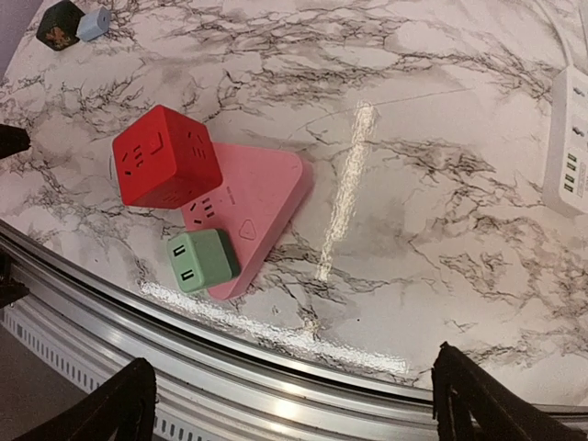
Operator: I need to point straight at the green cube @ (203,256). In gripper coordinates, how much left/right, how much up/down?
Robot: 5.8 cm left and 2.9 cm down
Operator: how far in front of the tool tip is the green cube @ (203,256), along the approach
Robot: Approx. 11.8 cm
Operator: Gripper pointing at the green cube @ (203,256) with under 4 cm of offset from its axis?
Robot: No
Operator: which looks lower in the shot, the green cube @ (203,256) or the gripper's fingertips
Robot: The gripper's fingertips
